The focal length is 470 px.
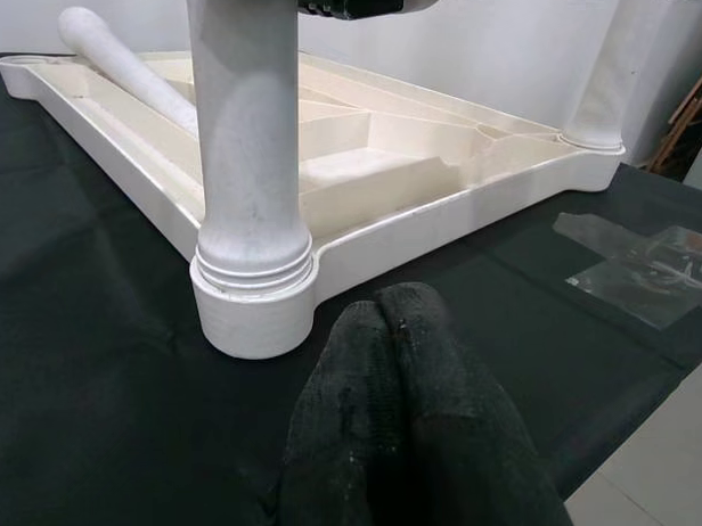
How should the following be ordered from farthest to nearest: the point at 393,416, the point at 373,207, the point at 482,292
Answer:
1. the point at 373,207
2. the point at 482,292
3. the point at 393,416

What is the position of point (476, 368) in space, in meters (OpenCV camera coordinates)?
(0.018, 0.015, 0.065)

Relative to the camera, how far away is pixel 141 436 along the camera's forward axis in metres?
0.184

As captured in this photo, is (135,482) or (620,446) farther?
(620,446)

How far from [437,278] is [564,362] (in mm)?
87

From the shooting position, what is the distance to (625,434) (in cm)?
20.6

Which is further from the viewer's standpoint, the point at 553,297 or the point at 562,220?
the point at 562,220

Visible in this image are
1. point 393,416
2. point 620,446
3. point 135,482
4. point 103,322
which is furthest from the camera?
point 103,322

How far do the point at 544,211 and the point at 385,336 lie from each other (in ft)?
1.171

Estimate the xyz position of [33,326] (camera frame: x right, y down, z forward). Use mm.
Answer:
(-156, 31, 228)

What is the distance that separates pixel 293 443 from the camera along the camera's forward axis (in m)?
0.066

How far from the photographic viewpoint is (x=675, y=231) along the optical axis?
1.243ft

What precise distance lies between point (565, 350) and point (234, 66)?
0.212 meters

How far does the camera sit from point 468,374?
0.208 feet

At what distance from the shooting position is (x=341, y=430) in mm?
61

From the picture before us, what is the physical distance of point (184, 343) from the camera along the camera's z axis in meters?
0.226

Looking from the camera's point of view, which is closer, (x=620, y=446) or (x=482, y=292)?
(x=620, y=446)

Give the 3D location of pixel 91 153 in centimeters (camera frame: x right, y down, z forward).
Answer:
(-21.2, -9.0, 37.9)

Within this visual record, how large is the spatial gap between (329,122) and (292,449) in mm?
393

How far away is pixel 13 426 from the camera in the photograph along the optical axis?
0.183 meters

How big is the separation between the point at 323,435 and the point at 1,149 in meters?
0.462

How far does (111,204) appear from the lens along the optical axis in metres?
0.333

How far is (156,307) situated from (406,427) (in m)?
0.214
